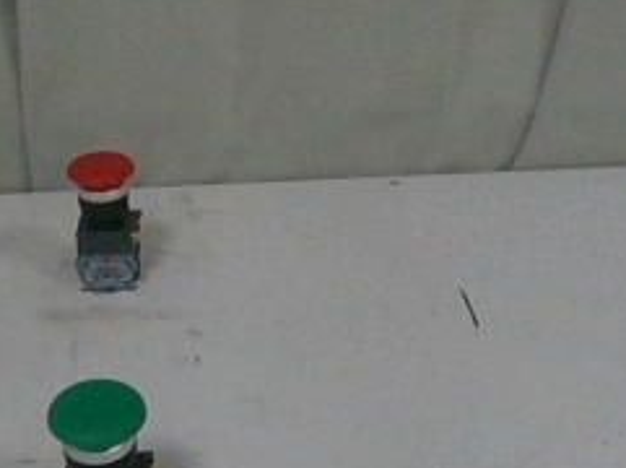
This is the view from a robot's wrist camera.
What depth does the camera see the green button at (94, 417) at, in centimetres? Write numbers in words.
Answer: Forty centimetres.
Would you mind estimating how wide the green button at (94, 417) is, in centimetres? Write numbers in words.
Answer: Four centimetres.
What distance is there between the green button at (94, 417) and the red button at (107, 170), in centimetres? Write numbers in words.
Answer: Twenty-two centimetres.
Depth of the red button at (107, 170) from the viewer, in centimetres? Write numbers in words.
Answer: Fifty-eight centimetres.
